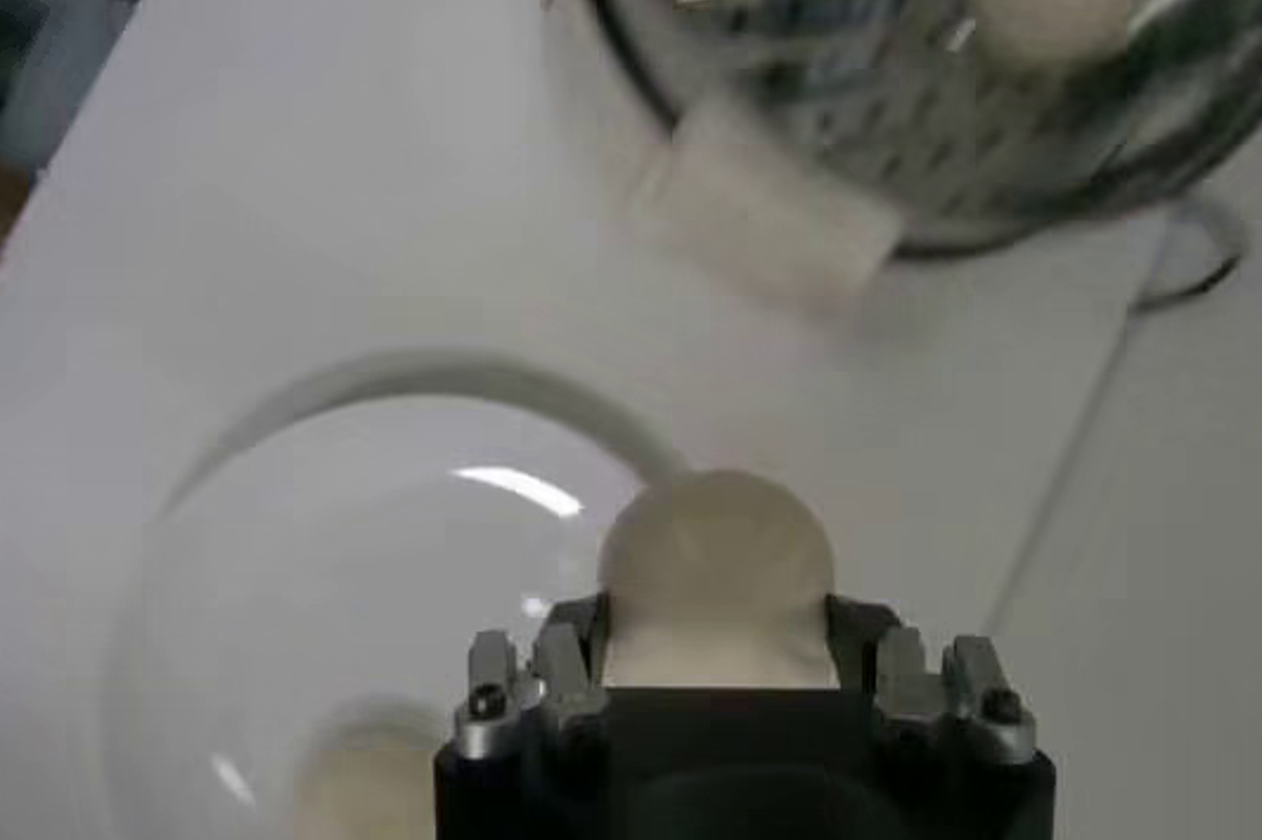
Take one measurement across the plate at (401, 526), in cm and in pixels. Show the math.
True size ≈ 28.1 cm
Opposite edges: (111, 812), (524, 412)
Size in the image = sqrt((524 - 111)^2 + (812 - 412)^2) = 575 px
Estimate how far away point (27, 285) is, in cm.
38.0
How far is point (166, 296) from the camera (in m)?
0.396
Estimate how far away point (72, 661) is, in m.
0.396
